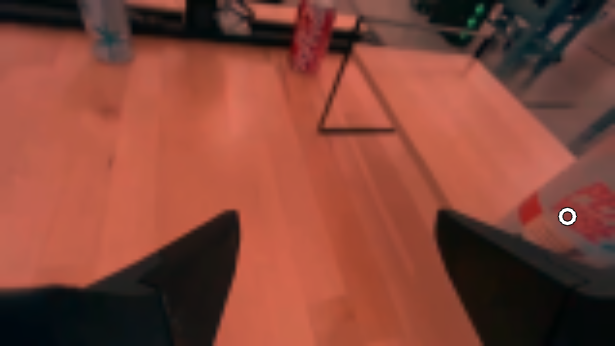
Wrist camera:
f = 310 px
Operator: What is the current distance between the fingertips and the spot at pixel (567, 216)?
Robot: 5.9 in
